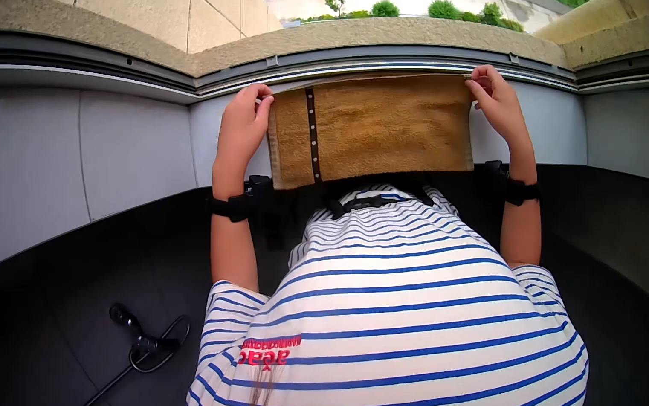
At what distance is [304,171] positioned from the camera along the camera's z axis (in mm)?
419

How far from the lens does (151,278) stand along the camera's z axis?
2.146ft

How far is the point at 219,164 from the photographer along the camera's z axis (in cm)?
34.2

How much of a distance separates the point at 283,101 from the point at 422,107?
0.223 m

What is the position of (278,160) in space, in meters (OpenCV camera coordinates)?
(-0.075, -0.069, 0.423)

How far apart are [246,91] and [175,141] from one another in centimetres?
15.9

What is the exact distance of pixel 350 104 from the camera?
39.4 centimetres

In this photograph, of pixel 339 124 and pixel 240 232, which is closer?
pixel 240 232

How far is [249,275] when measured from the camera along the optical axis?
37.3 cm

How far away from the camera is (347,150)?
0.401 meters

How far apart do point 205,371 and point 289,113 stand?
0.378 meters

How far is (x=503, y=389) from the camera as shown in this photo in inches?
4.38

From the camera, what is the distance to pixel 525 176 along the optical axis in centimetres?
29.3

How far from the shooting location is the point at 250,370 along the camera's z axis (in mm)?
169

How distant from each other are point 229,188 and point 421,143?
0.969ft

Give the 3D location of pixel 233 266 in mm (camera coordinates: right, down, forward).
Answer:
(-132, 91, 356)

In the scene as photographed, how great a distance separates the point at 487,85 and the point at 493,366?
37.4 centimetres

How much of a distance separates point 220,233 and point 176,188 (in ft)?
0.425

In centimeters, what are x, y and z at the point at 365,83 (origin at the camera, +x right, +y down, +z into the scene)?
(6.4, -18.9, 38.0)
